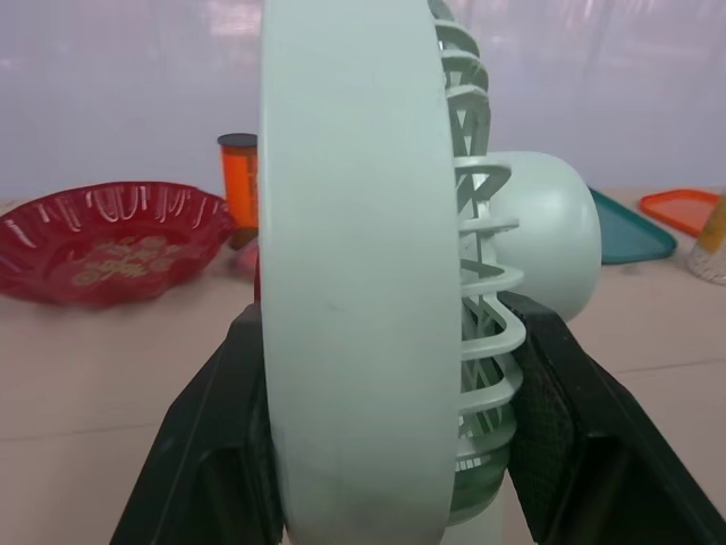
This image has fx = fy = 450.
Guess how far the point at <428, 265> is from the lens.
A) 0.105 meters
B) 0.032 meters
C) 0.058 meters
C
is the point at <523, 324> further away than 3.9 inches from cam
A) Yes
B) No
B
